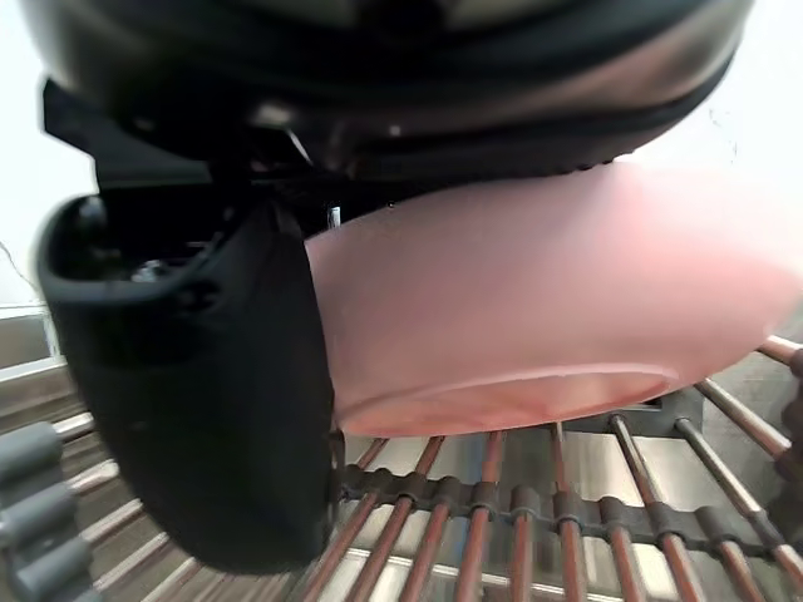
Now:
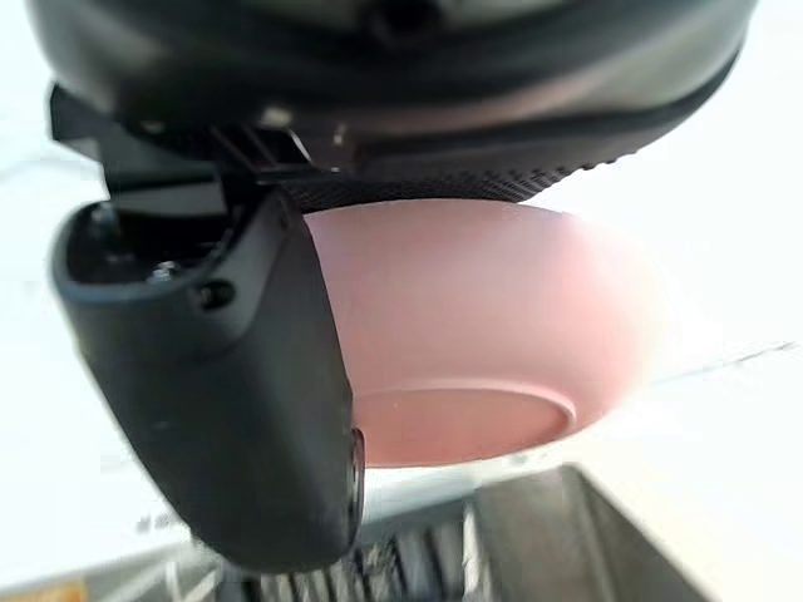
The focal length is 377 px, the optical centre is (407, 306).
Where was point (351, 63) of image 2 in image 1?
on the gripper
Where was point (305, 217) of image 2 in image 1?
moved
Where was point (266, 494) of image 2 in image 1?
on the gripper
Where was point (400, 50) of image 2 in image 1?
on the gripper
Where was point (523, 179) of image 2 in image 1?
on the gripper
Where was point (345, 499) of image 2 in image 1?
on the gripper
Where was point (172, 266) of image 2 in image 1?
on the gripper
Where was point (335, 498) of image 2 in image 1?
on the gripper
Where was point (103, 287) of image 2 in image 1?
on the gripper
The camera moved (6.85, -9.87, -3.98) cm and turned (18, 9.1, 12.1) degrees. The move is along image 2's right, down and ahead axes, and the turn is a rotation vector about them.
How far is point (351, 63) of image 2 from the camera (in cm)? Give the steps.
Match in image 1: it moves with the camera, so can't triangulate
Estimated depth ~ 4.1 cm
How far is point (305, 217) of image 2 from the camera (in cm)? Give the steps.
Match in image 1: it moved, so can't triangulate
Estimated depth ~ 8.4 cm
